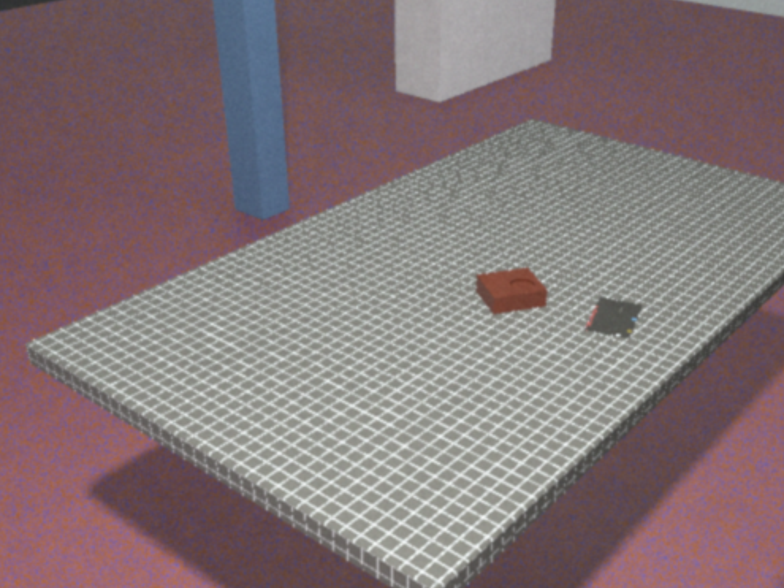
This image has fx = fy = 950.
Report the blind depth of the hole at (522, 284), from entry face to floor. about 0.3 centimetres
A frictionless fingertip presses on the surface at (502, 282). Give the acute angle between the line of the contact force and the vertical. about 1 degree
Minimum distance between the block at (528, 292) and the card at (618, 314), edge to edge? about 5.6 centimetres
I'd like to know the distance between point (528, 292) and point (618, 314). about 11.3 centimetres
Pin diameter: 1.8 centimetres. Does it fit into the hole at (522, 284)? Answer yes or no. yes
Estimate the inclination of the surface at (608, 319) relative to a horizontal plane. about 0 degrees
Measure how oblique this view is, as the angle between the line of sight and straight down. about 61 degrees
